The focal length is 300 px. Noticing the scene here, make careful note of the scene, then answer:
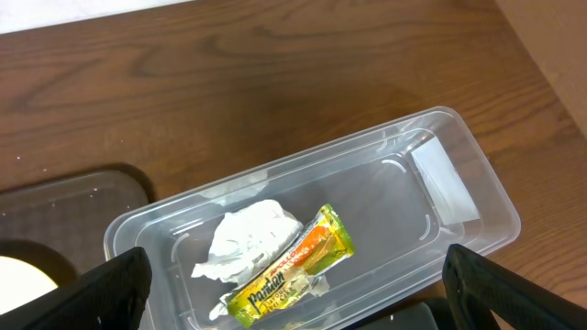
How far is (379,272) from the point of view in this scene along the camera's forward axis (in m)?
0.321

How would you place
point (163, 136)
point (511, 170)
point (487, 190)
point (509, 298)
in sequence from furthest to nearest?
1. point (511, 170)
2. point (163, 136)
3. point (487, 190)
4. point (509, 298)

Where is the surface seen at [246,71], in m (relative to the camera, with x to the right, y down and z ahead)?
(-0.057, -0.118, 0.380)

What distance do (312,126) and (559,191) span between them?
0.326 metres

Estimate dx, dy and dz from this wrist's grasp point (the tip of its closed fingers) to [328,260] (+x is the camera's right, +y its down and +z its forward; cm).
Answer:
(3.6, 5.7, 18.6)

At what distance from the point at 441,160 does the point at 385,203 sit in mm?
80

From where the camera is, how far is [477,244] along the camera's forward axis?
27.8cm

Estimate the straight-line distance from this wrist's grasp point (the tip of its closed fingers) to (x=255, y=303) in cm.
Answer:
20.3

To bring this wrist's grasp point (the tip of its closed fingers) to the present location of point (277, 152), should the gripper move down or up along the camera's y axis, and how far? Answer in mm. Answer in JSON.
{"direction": "up", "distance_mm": 48}

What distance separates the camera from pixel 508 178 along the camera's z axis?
373mm

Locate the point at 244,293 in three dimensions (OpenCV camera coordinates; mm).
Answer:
(-42, 118, 270)

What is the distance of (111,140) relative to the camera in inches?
13.25

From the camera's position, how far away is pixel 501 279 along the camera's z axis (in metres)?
0.068

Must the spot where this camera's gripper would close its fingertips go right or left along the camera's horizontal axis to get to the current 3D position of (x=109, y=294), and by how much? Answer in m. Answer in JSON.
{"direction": "left", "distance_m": 0.048}

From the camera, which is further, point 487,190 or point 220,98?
point 220,98

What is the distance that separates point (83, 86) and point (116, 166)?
113 millimetres

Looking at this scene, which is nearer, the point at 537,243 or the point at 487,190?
the point at 487,190

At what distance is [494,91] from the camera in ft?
1.346

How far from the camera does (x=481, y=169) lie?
0.266 meters

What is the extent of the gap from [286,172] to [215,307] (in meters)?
0.144

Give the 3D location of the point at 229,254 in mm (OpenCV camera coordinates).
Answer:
(-59, 88, 289)

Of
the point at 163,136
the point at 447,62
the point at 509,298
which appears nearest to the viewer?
the point at 509,298

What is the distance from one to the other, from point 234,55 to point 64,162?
233 mm

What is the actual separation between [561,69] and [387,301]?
1.329 ft

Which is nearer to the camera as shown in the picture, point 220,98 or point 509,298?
point 509,298

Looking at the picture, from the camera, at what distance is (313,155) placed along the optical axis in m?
0.259

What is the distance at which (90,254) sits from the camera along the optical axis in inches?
11.74
